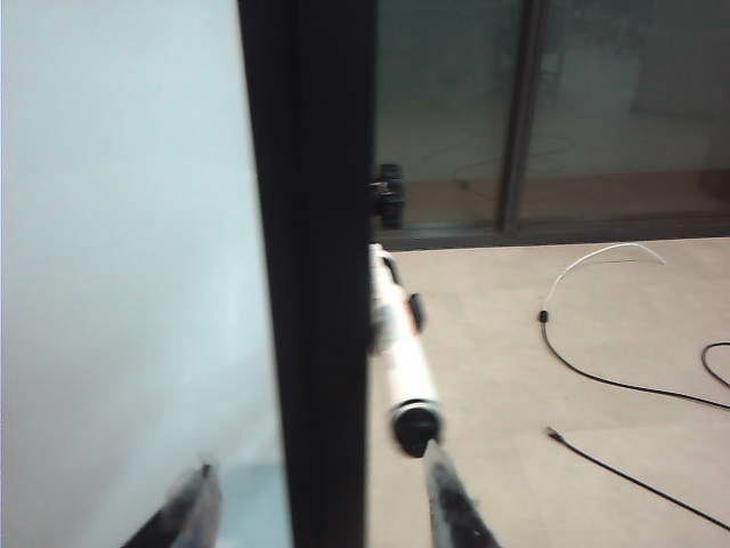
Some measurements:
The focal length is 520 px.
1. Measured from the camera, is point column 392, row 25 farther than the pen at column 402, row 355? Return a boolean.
true
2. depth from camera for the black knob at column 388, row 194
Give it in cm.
~16.7 centimetres
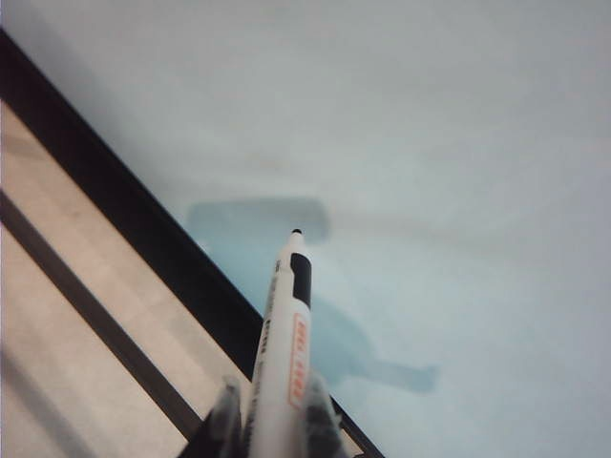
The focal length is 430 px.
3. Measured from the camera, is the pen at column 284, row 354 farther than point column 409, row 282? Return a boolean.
false
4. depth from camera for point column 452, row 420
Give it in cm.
~23.7 centimetres
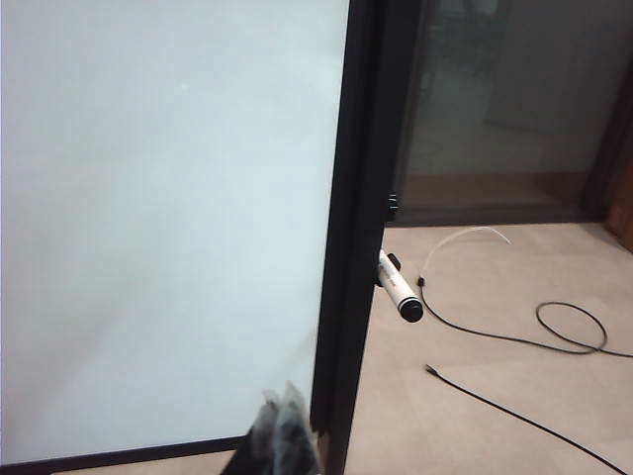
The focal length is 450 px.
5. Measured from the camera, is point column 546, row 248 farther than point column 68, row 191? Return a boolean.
true
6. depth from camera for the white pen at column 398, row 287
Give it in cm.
~30.0 centimetres
